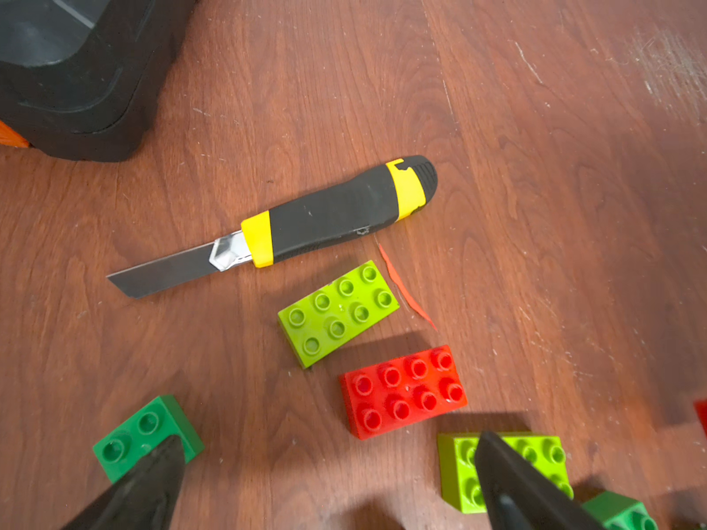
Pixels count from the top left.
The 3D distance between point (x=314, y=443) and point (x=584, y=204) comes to 27 centimeters.
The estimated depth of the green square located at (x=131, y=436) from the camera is 12 centimeters.
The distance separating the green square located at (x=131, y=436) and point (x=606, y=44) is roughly 52 centimeters.
